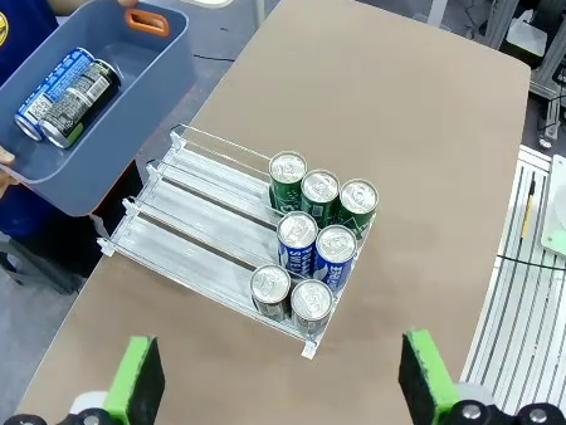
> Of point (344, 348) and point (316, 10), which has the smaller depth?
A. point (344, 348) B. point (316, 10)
A
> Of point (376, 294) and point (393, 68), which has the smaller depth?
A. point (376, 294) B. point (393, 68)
A
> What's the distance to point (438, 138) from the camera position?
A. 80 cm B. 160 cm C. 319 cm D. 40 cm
A
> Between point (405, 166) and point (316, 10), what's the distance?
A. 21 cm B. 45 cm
B
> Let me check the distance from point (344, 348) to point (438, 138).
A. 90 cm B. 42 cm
B
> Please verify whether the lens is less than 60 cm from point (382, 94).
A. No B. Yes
A
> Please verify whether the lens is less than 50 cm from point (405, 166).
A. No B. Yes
A
